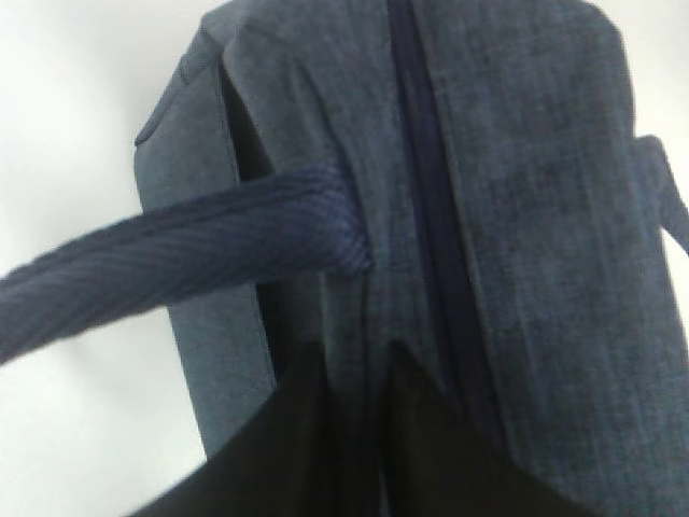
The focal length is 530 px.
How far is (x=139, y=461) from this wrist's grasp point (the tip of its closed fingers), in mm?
171

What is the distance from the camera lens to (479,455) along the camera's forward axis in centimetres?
7.5

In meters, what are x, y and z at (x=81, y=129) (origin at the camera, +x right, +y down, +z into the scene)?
(-0.114, -0.048, 0.231)

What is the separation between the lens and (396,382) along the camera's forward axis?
0.318 ft

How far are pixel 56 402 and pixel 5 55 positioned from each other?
0.484 feet

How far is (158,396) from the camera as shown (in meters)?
0.246

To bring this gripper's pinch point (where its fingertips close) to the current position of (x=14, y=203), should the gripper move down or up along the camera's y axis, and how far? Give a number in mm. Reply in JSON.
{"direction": "up", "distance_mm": 48}

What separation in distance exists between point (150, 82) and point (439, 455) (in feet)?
0.712

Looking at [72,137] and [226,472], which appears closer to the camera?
[226,472]

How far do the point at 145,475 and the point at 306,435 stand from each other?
0.201 m

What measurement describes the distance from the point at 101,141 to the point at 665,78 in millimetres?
340

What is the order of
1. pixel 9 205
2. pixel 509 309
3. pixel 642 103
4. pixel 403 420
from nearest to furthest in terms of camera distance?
pixel 403 420
pixel 509 309
pixel 9 205
pixel 642 103

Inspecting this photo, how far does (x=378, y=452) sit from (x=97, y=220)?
0.183 metres

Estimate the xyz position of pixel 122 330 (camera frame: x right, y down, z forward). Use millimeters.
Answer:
(-101, 40, 240)

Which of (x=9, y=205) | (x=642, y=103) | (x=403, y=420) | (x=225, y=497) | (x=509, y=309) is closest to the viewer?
(x=225, y=497)

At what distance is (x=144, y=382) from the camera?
243 millimetres

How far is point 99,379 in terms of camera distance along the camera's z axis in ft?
0.777

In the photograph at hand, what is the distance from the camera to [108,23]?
0.760 ft

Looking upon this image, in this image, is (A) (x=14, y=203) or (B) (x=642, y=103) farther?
(B) (x=642, y=103)

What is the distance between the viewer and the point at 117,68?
234 mm

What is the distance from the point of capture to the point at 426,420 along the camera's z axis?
8.4 centimetres

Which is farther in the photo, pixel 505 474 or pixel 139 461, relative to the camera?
pixel 139 461

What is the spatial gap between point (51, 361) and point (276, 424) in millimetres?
189

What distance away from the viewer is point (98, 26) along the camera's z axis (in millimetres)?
231

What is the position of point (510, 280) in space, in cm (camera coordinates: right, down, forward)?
(3.5, 0.8, 11.4)

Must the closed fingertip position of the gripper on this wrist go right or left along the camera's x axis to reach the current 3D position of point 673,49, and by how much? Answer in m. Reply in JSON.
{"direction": "right", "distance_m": 0.210}

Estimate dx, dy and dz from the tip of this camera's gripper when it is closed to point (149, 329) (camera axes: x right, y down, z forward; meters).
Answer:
(-0.092, 0.009, 0.123)
